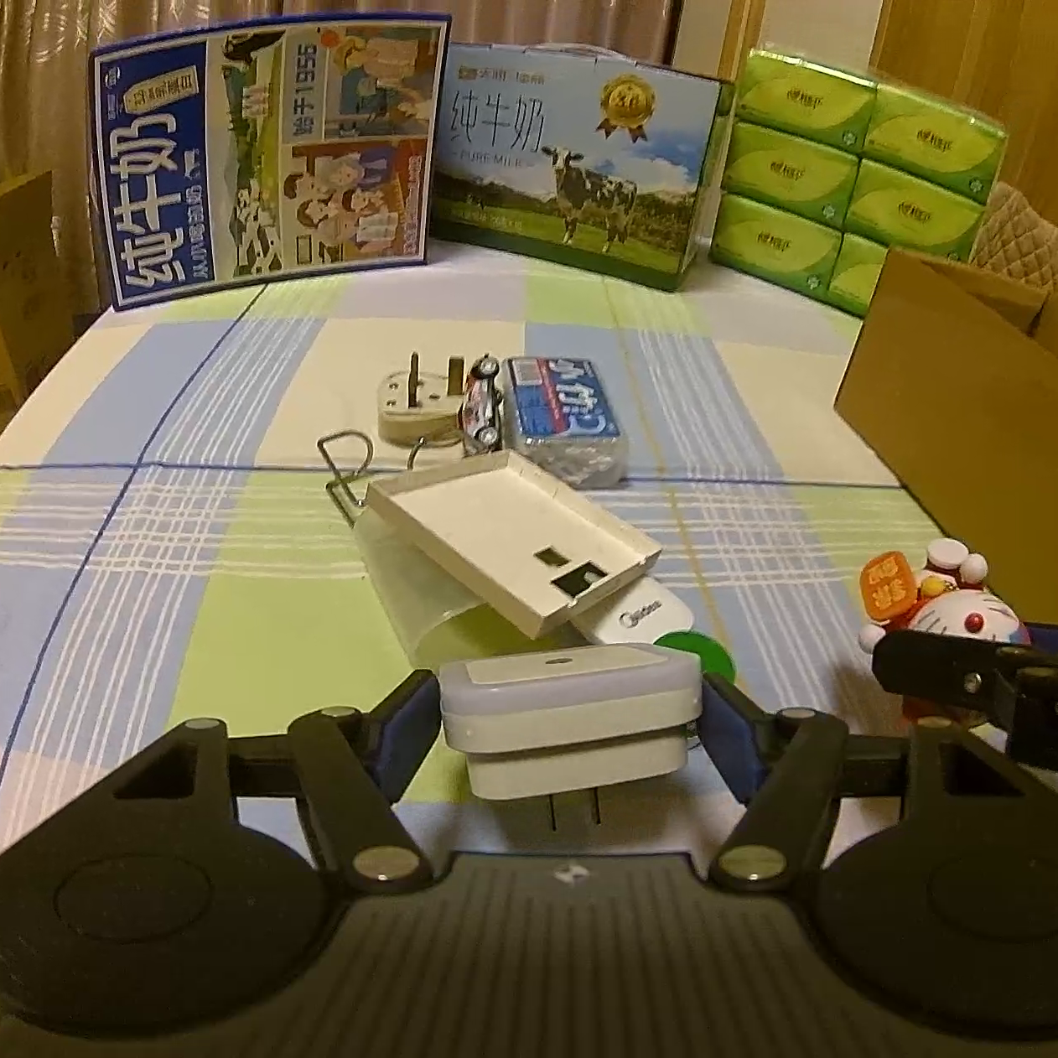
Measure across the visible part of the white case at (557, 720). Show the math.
Physical size ≈ 5.7 cm
Endpoints: (445, 734), (700, 704)
Size in the image = √((700 − 445)² + (734 − 704)²) = 257 px
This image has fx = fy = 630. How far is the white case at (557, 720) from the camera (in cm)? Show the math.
Depth = focal length × physical size ÷ size in the image = 630 × 5.7 ÷ 257 = 14.0 cm
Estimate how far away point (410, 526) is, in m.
0.22
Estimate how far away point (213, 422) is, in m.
0.31
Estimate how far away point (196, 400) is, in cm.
32.6
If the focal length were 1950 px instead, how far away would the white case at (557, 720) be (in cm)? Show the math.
Depth = focal length × physical size ÷ size in the image = 1950 × 5.7 ÷ 257 = 43.2 cm
